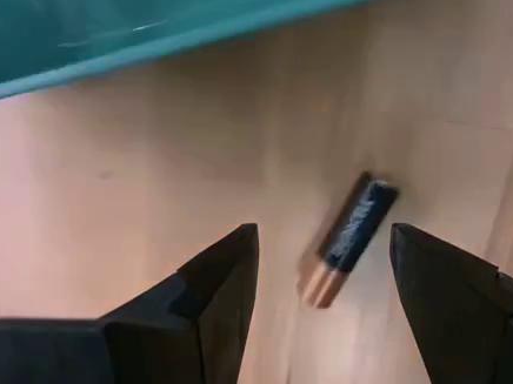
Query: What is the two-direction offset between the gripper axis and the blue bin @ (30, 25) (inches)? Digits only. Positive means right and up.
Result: (-3.9, 2.4)
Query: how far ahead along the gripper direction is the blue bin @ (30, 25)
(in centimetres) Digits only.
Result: 3.8
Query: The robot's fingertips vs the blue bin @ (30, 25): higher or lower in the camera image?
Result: lower
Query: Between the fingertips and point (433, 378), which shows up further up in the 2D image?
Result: the fingertips
